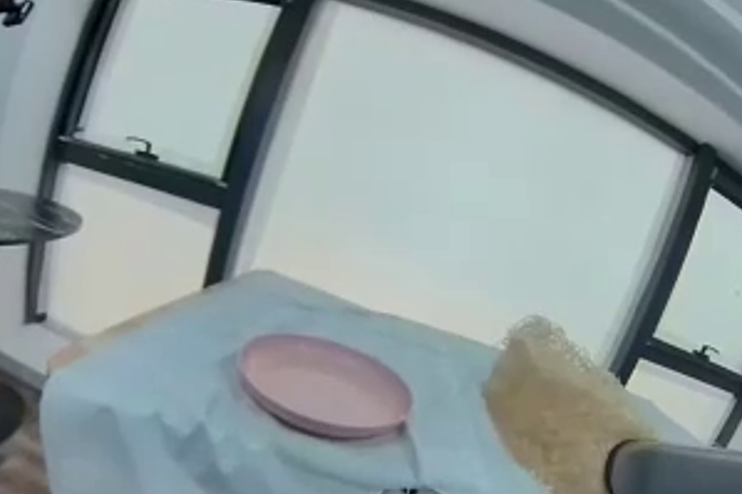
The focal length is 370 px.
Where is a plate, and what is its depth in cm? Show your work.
Location: (323, 383)
Edges: (240, 361), (407, 417)
Span in the image = sqrt((407 - 240)^2 + (417 - 361)^2) = 176 px
Actual span: about 24.1 cm
Distance = focal length * actual span / span in the image = 370 * 24.1 / 176 = 50.7 cm
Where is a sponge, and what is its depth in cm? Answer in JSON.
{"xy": [569, 415], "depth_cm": 13.9}
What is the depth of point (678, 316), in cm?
141.5
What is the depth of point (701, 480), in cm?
8.4
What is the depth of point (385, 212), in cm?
133.5
